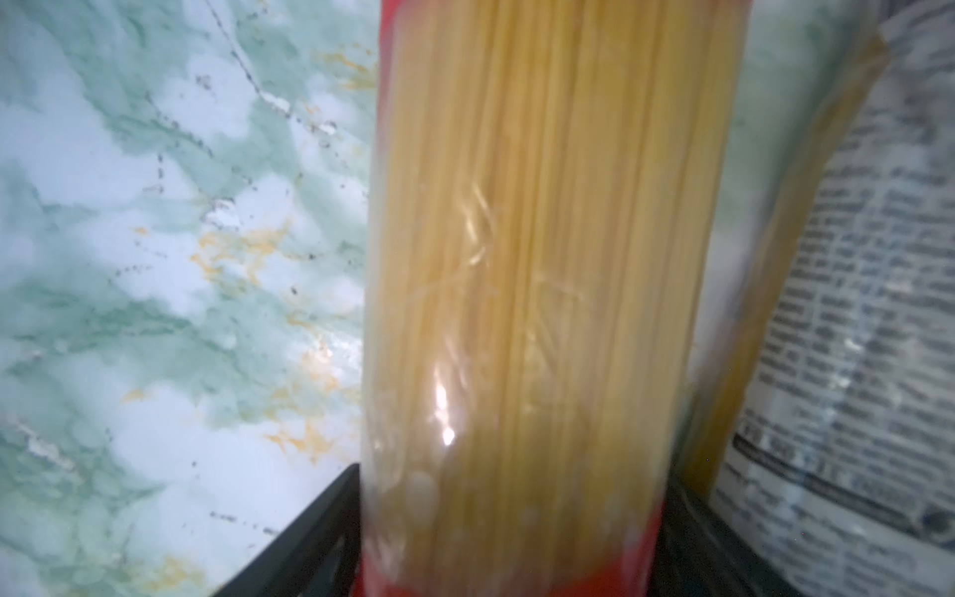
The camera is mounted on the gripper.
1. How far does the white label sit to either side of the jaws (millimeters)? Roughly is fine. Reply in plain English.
The arm's lateral step to align the jaws with the white label is 67 mm right.
